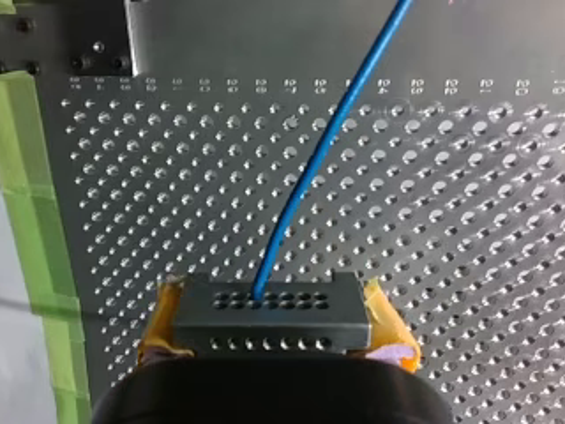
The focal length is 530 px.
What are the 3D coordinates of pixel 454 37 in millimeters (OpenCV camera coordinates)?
(101, -102, 322)

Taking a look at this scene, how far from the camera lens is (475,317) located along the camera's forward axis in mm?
385

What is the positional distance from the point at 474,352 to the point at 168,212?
0.251 metres

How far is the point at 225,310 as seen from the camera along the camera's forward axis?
4.46 inches

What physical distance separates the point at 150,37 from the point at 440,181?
0.709 ft

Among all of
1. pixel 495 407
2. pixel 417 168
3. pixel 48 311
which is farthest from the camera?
pixel 48 311

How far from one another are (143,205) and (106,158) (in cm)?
4.5

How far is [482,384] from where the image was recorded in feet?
1.324

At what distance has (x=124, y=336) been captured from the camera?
465 mm

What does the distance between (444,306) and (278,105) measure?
187 millimetres

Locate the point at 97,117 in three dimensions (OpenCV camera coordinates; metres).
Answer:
(-0.137, -0.070, 0.392)

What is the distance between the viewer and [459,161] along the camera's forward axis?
1.141ft

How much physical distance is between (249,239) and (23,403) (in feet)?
1.082

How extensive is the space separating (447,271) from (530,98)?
0.408ft

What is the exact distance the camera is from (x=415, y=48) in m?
0.329

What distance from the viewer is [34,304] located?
474 millimetres

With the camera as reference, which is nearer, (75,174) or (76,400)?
(75,174)

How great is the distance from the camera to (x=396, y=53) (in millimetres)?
332

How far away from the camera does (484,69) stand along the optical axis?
0.325 meters

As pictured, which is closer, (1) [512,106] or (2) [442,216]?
(1) [512,106]

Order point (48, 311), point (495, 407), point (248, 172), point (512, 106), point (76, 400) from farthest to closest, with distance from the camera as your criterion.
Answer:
1. point (76, 400)
2. point (48, 311)
3. point (495, 407)
4. point (248, 172)
5. point (512, 106)

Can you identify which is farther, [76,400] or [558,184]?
[76,400]

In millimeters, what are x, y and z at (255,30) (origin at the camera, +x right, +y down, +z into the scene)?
(-18, -116, 345)
